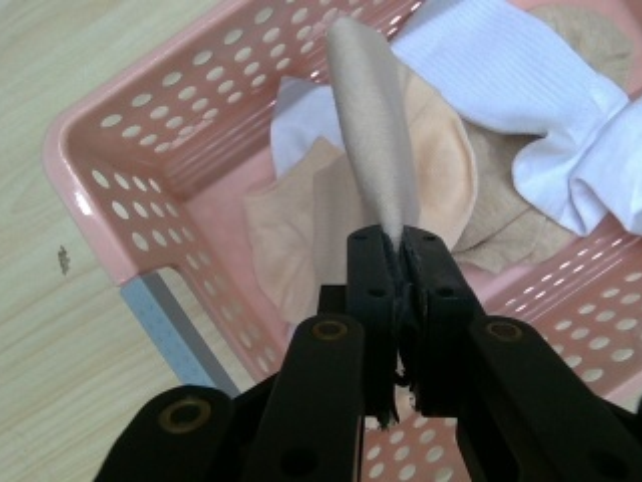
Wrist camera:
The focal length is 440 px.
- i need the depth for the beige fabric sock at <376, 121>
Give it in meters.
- 0.127 meters
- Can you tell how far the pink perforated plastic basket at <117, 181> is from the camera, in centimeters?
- 19.6 centimeters
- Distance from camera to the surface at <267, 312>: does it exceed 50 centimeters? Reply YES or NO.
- NO
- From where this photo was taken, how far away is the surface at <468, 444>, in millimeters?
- 75 millimeters
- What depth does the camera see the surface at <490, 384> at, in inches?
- 2.5 inches
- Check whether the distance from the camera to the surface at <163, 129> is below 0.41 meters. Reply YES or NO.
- YES
